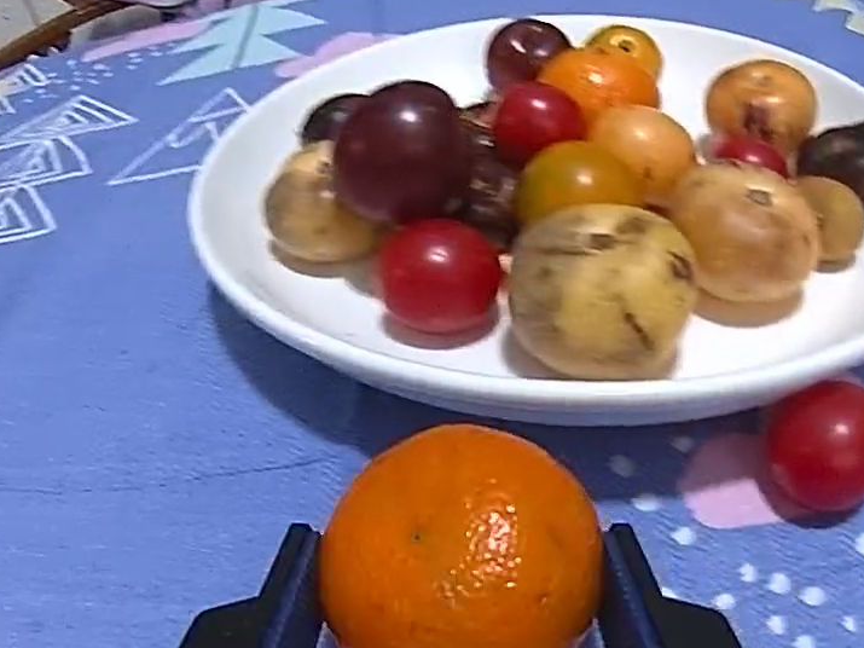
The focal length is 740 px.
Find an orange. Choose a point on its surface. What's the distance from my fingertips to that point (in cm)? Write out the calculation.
Where the fingertips would meet: pixel (455, 556), depth ~ 13.1 cm
Orange: pixel (465, 544), depth ~ 10.2 cm
Ahead = object depth - fingertip depth = 10.2 - 13.1 = -2.9 cm
Right of the fingertips ~ 0.1 cm
Down from the fingertips ~ -0.9 cm
Distance = sqrt(ahead**2 + right**2 + down**2) = sqrt((-2.9)**2 + 0.1**2 + (-0.9)**2) = 3.0 cm
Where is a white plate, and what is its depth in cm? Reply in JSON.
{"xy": [754, 375], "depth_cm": 14.3}
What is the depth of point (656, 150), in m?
0.22
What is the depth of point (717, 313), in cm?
20.0
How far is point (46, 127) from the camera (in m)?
0.38
